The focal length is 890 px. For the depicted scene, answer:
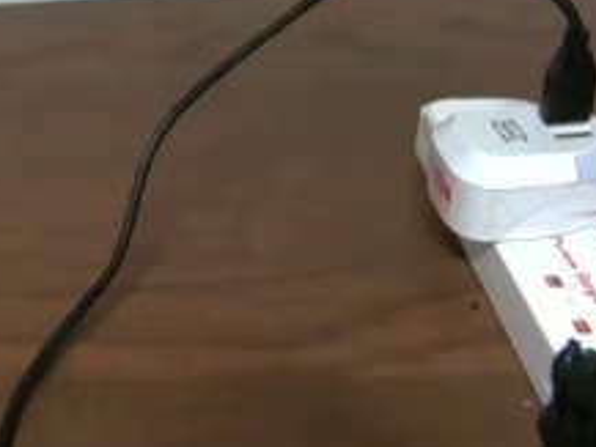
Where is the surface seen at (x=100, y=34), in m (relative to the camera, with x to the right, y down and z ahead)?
(-0.124, -0.120, 0.550)

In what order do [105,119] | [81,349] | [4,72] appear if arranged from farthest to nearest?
[4,72]
[105,119]
[81,349]

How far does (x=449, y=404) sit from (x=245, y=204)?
5.20 inches

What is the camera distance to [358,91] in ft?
1.622

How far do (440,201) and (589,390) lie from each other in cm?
26.8

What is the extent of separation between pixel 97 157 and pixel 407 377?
19.0 cm

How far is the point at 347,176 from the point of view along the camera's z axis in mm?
429

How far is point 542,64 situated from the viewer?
523mm

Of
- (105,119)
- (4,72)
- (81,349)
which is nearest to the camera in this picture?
(81,349)

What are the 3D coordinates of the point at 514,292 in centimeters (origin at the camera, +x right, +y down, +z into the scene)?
(7.2, 2.3, 33.9)

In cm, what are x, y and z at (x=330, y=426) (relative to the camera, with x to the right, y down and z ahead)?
(0.9, 6.6, 31.2)

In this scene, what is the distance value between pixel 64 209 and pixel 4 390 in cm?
11.0

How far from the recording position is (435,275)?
0.376 meters

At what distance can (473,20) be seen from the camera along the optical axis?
568mm

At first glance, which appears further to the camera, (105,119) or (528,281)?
(105,119)

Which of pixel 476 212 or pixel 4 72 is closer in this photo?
pixel 476 212

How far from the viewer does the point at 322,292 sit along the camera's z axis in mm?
365

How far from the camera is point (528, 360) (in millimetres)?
335

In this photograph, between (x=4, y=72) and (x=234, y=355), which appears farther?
(x=4, y=72)

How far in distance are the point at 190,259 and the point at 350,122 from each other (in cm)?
13.4

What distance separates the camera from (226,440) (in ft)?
0.996

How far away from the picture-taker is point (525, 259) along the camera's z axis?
346 mm

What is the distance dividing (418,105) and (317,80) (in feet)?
0.184
